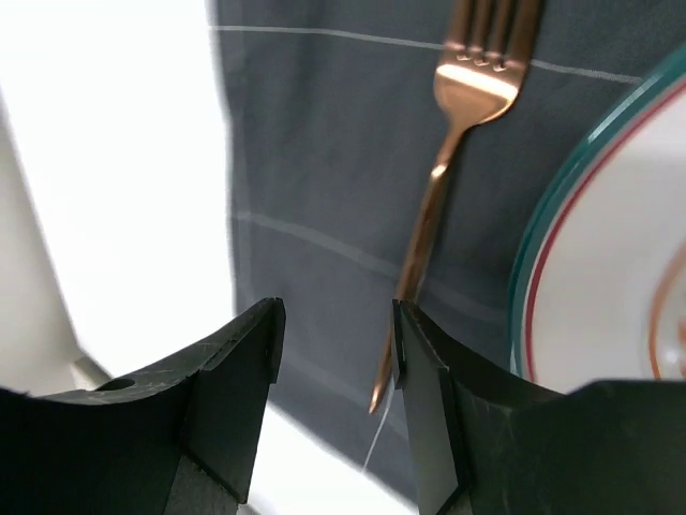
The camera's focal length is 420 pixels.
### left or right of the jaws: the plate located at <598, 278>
right

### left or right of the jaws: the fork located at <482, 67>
right

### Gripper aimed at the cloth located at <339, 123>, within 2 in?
Yes

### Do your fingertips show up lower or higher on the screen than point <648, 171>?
Lower

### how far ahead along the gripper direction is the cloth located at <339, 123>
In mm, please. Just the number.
66

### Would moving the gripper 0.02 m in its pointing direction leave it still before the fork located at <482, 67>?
Yes

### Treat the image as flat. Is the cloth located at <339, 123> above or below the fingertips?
Above

